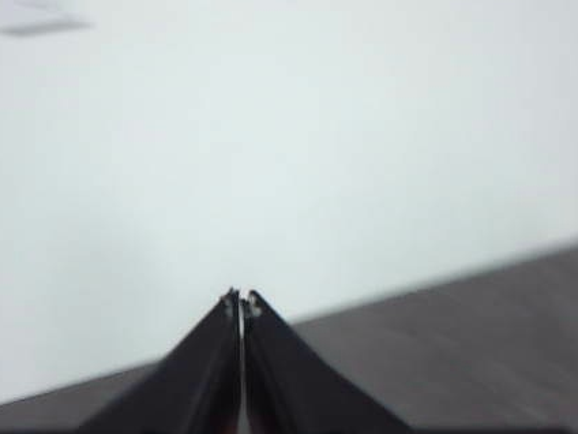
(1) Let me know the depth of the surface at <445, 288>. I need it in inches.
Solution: Close to 39.2 inches.
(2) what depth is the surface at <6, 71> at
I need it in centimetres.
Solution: Looks like 65.9 centimetres.
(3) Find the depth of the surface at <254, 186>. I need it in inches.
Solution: Close to 32.6 inches.
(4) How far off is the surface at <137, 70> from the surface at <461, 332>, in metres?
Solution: My estimate is 0.566 metres.
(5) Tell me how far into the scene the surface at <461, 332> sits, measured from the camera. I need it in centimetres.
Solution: Estimated at 89.8 centimetres.
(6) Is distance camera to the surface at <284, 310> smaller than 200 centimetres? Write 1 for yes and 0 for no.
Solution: 1
